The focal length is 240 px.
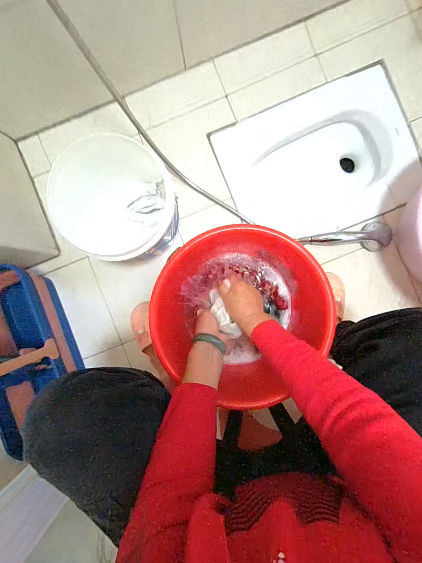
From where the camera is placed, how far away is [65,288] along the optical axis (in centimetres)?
75.8

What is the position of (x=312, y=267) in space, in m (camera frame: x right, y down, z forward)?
(0.184, -0.025, 0.440)

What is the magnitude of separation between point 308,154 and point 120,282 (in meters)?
0.771

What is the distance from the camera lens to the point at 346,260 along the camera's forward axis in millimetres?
726

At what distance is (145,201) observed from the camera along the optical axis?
685 mm

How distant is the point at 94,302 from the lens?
0.776 m

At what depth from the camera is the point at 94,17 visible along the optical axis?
22.34 inches

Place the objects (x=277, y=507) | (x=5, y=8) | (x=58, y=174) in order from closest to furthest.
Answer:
(x=277, y=507) < (x=58, y=174) < (x=5, y=8)

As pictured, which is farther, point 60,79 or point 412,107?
point 60,79

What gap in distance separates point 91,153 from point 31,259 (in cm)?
37.3

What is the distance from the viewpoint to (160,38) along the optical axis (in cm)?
65.7

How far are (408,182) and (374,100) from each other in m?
0.268

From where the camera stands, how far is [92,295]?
0.777 m

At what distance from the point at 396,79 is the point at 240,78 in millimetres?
460

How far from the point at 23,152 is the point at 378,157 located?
1102mm

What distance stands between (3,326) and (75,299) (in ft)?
0.620

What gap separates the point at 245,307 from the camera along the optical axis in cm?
45.2

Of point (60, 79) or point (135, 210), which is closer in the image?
point (135, 210)

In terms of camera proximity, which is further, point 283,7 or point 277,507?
point 283,7

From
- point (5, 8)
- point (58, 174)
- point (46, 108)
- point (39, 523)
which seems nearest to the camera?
point (39, 523)

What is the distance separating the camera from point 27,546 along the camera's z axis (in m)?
0.299

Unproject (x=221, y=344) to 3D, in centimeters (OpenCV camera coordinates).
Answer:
(1.9, 11.4, 44.0)

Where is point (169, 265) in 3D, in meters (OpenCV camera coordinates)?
(-0.075, -0.030, 0.443)
